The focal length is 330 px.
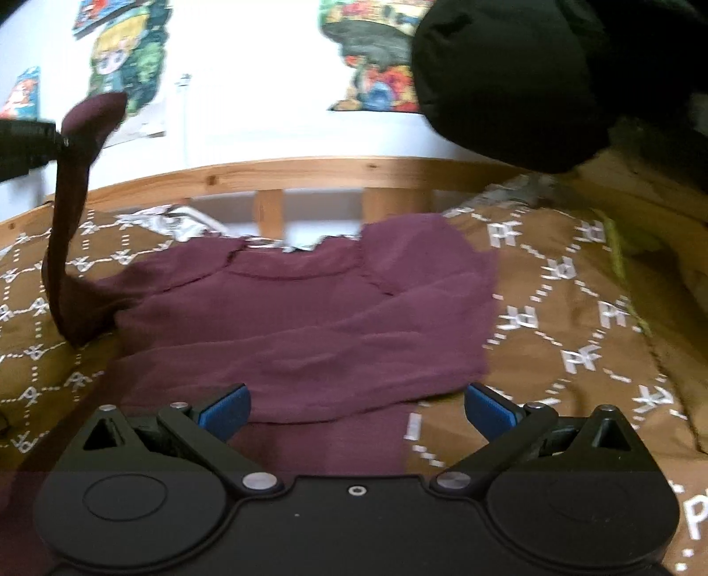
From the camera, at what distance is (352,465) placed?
0.199m

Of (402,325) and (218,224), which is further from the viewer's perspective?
(218,224)

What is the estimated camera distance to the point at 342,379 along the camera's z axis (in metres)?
0.260

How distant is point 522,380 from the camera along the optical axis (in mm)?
228

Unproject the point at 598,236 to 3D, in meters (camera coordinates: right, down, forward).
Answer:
(0.255, -0.074, 0.281)

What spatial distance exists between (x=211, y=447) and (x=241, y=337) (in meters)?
0.256

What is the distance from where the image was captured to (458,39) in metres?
0.236

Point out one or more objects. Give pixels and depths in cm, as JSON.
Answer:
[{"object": "brown patterned blanket", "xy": [575, 337], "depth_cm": 24.3}, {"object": "silver patterned cloth", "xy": [177, 224], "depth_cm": 52.4}, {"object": "wooden bed rail", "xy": [310, 175], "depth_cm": 52.9}, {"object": "black jacket", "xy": [522, 80], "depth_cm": 22.7}]

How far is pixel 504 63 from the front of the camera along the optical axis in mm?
224

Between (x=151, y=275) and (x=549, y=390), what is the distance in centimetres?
47.5

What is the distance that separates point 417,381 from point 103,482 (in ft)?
0.682

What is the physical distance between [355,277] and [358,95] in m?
0.397

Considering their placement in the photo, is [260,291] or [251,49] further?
[251,49]

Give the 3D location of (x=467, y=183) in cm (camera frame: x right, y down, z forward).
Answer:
(18.7, -21.3, 52.7)

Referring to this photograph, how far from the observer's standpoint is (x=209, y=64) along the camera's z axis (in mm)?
480

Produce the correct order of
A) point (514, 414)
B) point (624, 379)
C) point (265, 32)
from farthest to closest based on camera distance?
point (265, 32) → point (624, 379) → point (514, 414)

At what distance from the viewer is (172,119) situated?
527mm

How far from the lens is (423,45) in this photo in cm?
27.6
